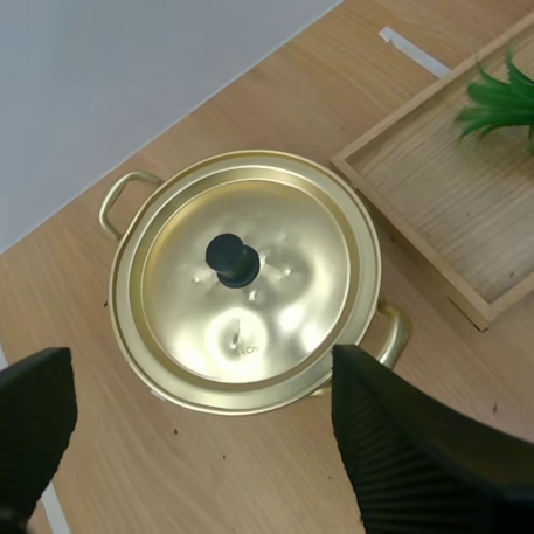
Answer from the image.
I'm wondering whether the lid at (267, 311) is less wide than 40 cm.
Yes

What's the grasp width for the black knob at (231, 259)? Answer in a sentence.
The real width of the black knob at (231, 259) is roughly 2.3 cm.

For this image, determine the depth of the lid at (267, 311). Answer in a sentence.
Along the camera's viewing axis, the lid at (267, 311) is 26.3 cm out.

